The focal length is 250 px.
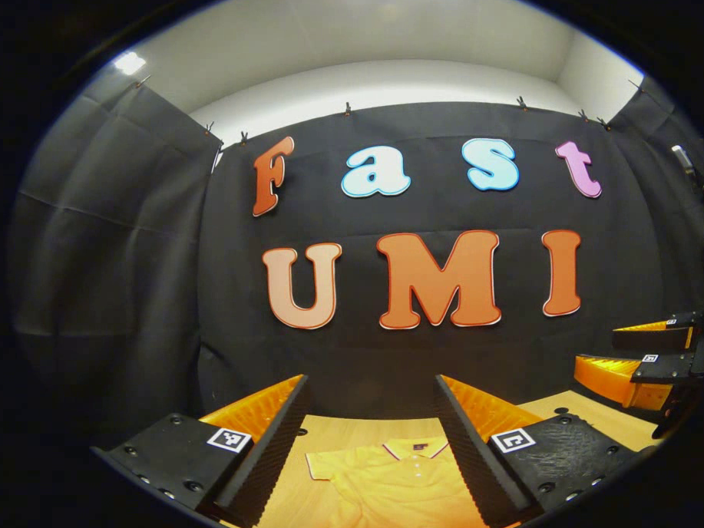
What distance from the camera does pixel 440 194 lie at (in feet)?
2.49

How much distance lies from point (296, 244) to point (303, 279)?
0.468 feet

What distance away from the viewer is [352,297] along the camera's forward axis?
2.558 feet

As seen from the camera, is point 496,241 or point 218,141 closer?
point 496,241

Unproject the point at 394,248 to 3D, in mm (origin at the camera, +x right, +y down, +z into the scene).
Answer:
(132, -57, 759)

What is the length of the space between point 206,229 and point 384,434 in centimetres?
113.6

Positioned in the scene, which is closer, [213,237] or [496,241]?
[496,241]

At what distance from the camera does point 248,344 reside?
83.5 cm

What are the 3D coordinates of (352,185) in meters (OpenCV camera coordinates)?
(-0.001, -0.315, 0.826)

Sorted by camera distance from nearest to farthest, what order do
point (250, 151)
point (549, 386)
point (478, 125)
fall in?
point (549, 386) → point (478, 125) → point (250, 151)

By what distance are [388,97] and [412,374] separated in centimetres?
131.4

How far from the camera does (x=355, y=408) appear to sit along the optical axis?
0.73m

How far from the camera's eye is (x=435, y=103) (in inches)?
31.93

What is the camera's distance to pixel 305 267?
82.4cm

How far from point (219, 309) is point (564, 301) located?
1.27 m

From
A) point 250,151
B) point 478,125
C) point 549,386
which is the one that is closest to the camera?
point 549,386

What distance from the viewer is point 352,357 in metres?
0.76

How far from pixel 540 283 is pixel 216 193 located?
1359 mm

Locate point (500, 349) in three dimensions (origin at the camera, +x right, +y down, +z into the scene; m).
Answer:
(0.466, 0.306, 0.631)

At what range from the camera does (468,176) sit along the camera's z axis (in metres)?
0.74

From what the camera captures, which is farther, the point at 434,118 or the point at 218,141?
the point at 218,141

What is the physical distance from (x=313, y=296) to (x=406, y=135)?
768mm

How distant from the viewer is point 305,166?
34.92 inches
